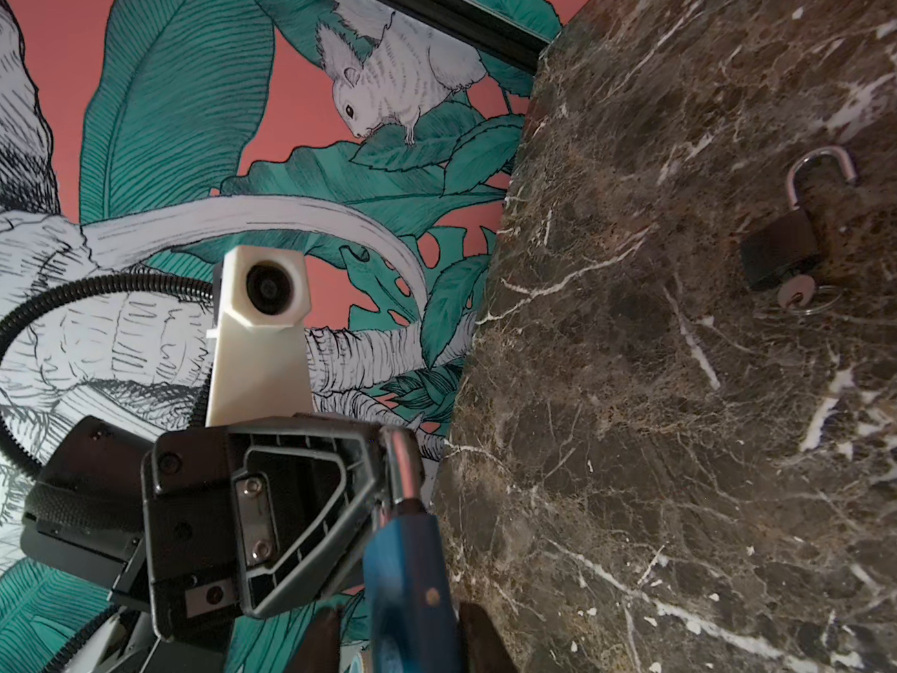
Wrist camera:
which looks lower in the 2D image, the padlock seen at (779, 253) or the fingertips the fingertips
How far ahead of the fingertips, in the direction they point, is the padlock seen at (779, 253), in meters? 0.17
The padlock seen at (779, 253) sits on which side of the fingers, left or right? right
